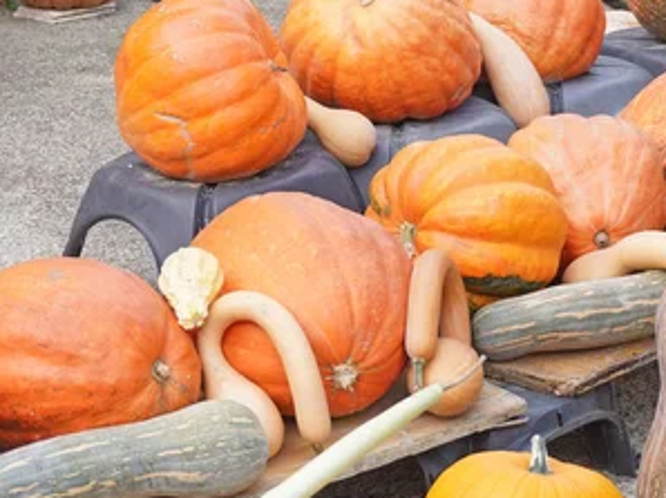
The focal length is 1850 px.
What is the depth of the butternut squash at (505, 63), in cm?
516.8
